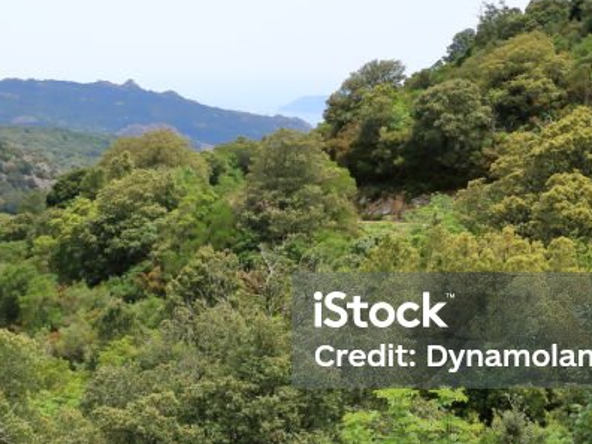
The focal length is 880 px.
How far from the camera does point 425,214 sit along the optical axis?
98.6 feet

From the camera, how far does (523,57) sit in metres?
37.9

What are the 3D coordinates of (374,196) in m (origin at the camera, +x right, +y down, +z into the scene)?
(3.16, -1.11, 38.10)

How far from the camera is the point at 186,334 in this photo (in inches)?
881

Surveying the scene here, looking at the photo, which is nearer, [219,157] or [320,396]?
[320,396]

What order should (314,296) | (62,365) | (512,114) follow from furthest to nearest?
(512,114), (62,365), (314,296)

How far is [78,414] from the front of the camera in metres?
22.8

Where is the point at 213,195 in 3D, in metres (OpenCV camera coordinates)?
(-3.44, -1.10, 35.93)

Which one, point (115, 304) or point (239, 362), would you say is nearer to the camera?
point (239, 362)

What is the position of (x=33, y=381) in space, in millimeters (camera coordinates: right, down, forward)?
(-7803, 4791, 25568)

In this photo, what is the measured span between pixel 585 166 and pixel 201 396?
12588 mm

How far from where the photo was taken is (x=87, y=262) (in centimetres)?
3685

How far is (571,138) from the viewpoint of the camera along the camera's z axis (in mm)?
24039

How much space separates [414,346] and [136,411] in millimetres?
5304

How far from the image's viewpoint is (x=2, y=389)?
79.1ft

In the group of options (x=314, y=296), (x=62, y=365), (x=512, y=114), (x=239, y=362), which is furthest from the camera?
(x=512, y=114)

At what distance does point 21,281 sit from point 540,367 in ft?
93.0

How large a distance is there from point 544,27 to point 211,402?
3750 centimetres

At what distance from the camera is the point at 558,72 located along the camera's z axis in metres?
37.3

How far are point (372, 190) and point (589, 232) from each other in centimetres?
1715

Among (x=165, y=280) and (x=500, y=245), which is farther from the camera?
(x=165, y=280)

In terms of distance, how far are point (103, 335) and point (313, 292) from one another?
1751 cm

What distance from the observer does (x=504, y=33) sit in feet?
168
